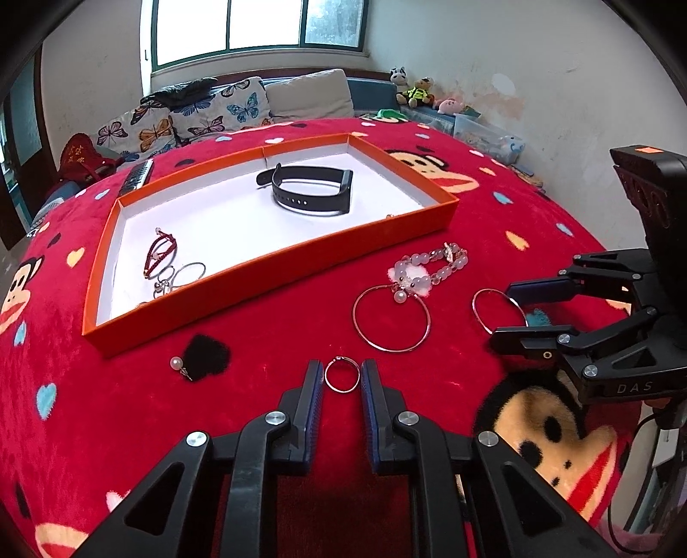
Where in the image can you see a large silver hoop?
(479, 301)

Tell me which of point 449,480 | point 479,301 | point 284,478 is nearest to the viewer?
point 449,480

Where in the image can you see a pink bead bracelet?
(430, 265)

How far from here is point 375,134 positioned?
41.7cm

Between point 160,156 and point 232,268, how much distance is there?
40.7 centimetres

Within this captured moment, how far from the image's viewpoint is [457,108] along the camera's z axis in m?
1.371

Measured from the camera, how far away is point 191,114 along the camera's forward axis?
41.51 inches

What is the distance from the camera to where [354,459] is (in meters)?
0.106

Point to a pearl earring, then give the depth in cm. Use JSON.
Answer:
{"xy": [178, 364], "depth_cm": 12.5}

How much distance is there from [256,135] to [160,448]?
1.521 feet

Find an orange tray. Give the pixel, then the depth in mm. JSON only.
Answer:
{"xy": [275, 267], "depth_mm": 152}

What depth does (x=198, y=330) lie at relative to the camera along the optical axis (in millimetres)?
144

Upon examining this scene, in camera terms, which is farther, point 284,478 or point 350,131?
point 350,131

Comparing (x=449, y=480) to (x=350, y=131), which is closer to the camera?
(x=449, y=480)

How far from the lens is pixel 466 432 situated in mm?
115

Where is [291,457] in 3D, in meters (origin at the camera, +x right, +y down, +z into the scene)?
(-0.015, 0.046, 0.065)

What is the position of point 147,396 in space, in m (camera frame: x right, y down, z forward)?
(-0.111, 0.055, 0.111)

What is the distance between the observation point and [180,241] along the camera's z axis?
190mm

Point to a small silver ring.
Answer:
(342, 390)

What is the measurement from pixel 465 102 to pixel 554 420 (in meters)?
2.103

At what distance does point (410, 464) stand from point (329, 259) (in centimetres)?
13.4

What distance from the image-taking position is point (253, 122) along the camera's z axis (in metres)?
1.247

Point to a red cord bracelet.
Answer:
[160, 253]
